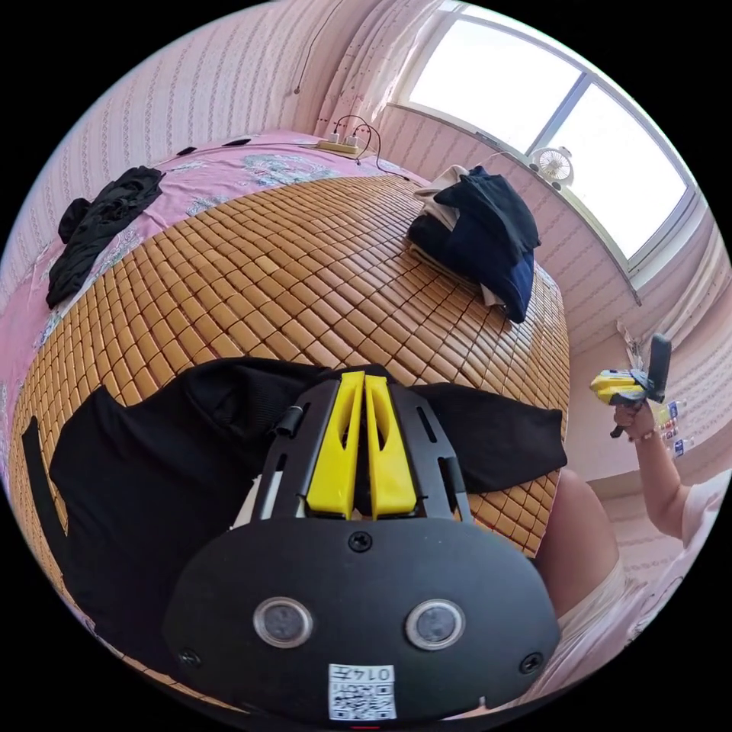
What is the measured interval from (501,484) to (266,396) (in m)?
0.318

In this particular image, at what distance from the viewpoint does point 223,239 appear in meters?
0.286

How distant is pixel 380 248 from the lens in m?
0.387

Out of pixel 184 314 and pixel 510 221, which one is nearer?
pixel 184 314

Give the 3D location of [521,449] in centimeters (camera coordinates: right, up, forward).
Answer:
(24.0, -11.9, 27.5)

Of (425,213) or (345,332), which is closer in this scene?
(345,332)

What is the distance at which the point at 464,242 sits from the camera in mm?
332

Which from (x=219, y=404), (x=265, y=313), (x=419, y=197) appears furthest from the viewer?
(x=419, y=197)

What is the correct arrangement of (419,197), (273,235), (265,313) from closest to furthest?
1. (265,313)
2. (273,235)
3. (419,197)

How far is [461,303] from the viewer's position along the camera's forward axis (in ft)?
1.263

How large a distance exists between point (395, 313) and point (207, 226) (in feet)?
1.351

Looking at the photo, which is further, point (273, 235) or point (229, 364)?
point (273, 235)

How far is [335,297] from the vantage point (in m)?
0.299

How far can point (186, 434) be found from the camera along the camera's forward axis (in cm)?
16.1

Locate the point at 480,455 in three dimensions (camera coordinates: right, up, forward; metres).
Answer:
(0.149, -0.110, 0.253)

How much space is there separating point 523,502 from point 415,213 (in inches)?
28.97

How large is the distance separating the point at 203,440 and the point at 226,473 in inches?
1.55

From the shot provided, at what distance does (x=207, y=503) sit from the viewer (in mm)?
145

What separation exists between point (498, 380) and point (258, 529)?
379 mm

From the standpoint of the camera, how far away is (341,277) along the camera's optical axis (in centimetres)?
31.9

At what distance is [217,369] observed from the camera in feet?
0.613

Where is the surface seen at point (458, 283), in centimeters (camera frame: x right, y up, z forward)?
(19.3, 19.5, 41.7)

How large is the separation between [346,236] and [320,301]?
191 millimetres
